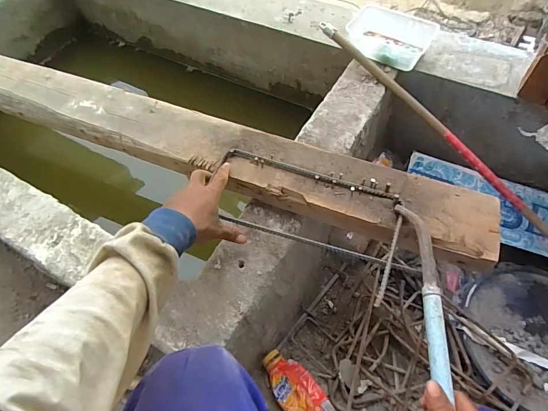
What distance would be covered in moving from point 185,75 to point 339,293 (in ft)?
2.720

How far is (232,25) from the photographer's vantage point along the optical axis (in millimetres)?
950

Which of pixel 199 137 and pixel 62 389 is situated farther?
pixel 199 137

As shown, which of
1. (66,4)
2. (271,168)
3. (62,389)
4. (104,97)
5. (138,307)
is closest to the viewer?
(62,389)

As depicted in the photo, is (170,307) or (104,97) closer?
(170,307)

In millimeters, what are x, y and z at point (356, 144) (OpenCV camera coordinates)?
(161, -118, 734)

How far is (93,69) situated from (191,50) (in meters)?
0.396

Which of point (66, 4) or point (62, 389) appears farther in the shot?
point (66, 4)

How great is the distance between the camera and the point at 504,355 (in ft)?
2.367

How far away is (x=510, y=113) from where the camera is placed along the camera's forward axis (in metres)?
0.748

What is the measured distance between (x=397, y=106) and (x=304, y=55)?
26.0 cm

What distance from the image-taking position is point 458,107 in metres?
0.788

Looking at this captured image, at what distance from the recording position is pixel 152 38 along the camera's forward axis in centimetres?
116.3

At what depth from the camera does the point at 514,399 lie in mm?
687

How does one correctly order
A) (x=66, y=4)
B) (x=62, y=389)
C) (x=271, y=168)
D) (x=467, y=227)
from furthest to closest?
(x=66, y=4)
(x=271, y=168)
(x=467, y=227)
(x=62, y=389)

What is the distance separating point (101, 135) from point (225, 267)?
1.154ft

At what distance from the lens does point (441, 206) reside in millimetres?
553

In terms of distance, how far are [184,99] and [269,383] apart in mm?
918

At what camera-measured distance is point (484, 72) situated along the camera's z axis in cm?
74.7

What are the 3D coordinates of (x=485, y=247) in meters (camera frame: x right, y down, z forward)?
(0.291, 0.057, 0.515)

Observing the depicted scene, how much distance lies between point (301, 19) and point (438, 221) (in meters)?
0.605

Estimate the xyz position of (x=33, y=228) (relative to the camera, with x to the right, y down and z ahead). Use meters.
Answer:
(-0.416, 0.040, 0.656)

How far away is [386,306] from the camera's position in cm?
81.0
